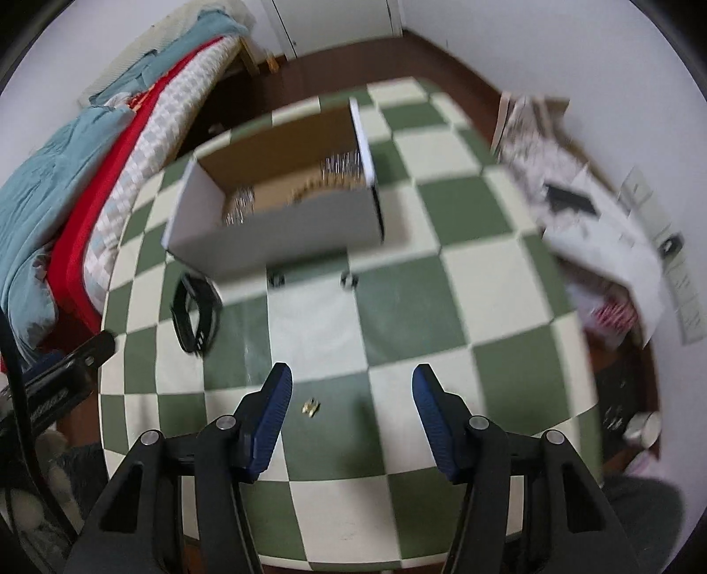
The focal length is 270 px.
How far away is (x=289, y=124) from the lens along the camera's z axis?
22.2 centimetres

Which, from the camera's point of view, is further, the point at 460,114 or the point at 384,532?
the point at 460,114

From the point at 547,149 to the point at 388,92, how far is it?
0.531 metres

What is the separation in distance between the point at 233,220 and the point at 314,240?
0.411ft

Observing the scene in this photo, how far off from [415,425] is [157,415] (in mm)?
260

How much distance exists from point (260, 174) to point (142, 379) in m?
0.275

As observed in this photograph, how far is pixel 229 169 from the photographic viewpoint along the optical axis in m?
0.260

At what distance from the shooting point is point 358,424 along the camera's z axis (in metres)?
0.184

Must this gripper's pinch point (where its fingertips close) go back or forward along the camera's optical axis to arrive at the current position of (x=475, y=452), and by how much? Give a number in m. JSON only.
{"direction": "back", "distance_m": 0.071}

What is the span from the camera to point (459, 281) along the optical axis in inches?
8.05

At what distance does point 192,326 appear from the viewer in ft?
0.799

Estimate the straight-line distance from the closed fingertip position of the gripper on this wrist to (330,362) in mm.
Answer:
78

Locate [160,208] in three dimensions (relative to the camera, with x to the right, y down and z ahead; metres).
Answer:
(-0.303, -0.146, 0.336)

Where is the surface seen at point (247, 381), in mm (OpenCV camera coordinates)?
(-88, 69, 212)

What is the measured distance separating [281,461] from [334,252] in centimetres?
18.2

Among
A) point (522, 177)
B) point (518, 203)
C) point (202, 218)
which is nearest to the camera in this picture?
point (518, 203)

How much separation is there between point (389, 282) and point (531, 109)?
0.684m

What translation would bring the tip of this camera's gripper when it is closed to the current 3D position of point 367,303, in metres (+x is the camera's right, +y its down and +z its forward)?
(0.011, -0.034, 0.085)

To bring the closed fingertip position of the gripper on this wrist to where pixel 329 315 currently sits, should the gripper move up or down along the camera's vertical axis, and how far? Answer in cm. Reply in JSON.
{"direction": "up", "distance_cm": 2.4}

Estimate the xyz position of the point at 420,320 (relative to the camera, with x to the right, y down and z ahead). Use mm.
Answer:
(52, 15, 201)

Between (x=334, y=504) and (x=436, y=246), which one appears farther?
(x=436, y=246)

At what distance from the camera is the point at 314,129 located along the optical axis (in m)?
0.232

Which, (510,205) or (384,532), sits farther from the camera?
(510,205)

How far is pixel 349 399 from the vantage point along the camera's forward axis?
192 millimetres

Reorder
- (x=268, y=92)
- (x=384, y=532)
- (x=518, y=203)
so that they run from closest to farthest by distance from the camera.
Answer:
(x=384, y=532), (x=518, y=203), (x=268, y=92)

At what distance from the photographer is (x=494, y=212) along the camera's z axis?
21.8 cm

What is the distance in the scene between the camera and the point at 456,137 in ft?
0.849
